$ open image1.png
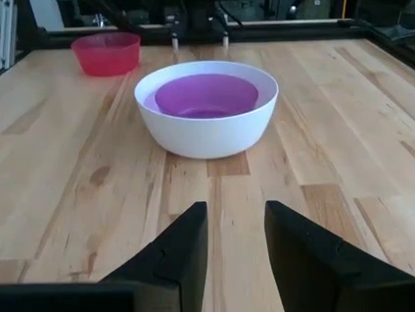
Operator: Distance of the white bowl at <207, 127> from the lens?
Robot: Maybe 0.308 m.
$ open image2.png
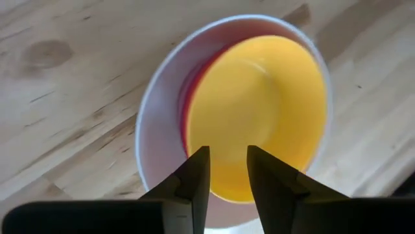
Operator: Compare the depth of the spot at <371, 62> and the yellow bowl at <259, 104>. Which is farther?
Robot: The spot at <371, 62> is further away.
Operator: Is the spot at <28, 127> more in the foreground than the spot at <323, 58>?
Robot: Yes
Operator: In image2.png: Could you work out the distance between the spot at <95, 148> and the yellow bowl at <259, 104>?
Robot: Just about 0.144 m.
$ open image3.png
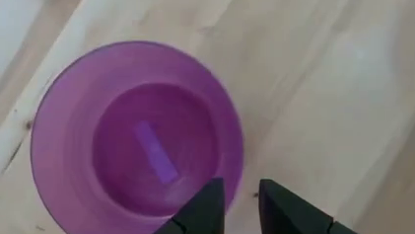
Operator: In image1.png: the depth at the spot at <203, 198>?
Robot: Approximately 0.299 m.
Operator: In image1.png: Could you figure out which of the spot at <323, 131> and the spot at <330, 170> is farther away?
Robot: The spot at <323, 131> sits farther back.
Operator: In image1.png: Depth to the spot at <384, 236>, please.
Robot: 0.256 m from the camera.
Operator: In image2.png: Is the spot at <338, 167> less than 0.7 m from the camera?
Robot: Yes
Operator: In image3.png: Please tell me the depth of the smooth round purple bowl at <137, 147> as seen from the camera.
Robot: The smooth round purple bowl at <137, 147> sits about 0.220 m away.
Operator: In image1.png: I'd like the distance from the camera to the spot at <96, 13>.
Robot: Roughly 0.680 m from the viewpoint.
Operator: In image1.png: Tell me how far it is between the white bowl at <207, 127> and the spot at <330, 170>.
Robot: 0.136 m
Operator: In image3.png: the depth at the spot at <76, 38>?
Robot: That's 0.233 m.
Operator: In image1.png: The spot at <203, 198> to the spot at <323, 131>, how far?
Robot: It's about 0.186 m.
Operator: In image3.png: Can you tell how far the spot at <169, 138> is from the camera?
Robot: Roughly 0.218 m.
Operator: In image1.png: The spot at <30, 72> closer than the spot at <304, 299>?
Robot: No
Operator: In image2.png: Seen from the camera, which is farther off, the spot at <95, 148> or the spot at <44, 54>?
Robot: Looks like the spot at <95, 148>.
